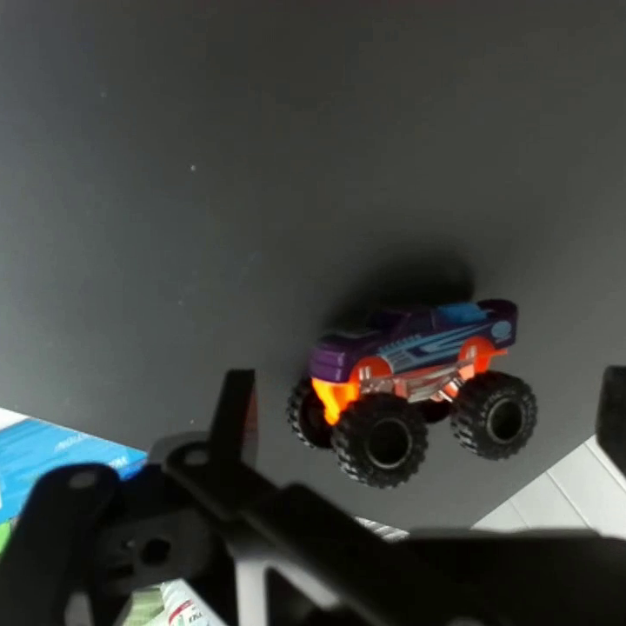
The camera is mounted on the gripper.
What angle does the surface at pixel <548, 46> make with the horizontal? 0 degrees
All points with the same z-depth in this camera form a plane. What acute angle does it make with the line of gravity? 43 degrees
